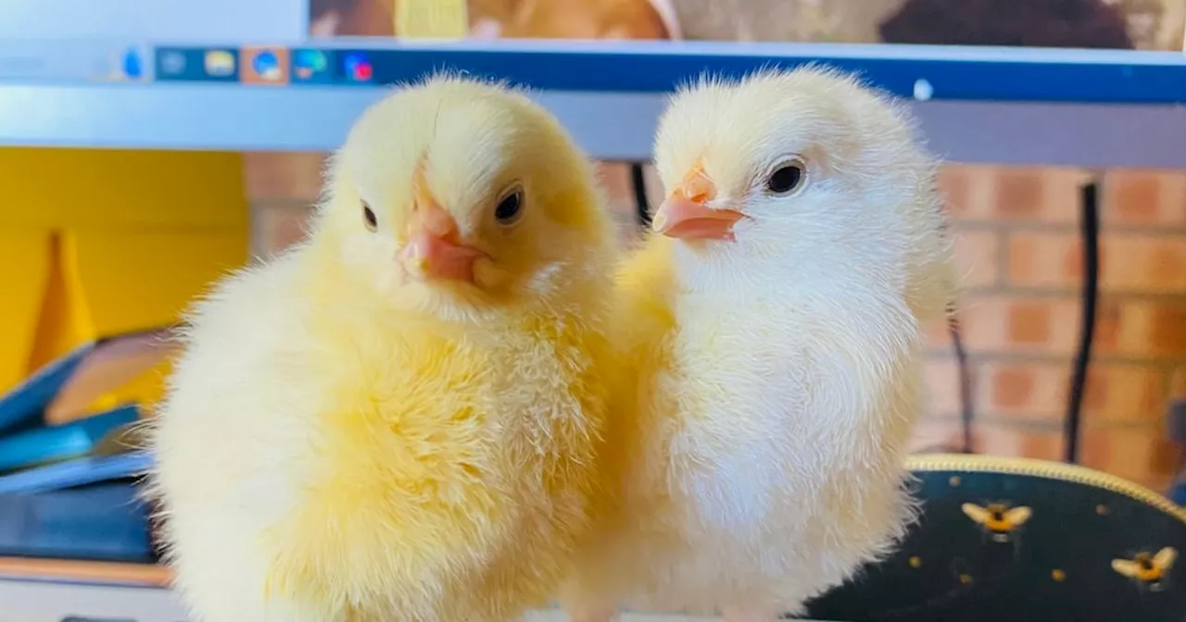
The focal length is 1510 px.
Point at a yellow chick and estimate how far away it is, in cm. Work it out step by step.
Location: (770, 348)
Opposite edges: (712, 609), (831, 74)
Size in pixels = √((831 − 712)² + (609 − 74)²) = 548 px
True size ≈ 8.0 cm
Depth = focal length × true size / size in pixels = 1510 × 8.0 / 548 = 22.0 cm
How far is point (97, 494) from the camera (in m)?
0.31
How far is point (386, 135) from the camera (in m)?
0.20
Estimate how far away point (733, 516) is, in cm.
21.7
